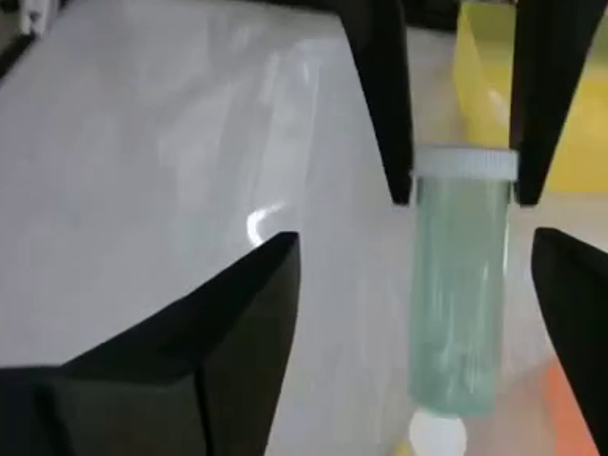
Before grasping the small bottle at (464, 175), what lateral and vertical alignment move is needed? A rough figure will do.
1 cm to the right, 1 cm up.
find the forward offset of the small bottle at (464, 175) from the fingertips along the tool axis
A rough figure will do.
About 2 cm.
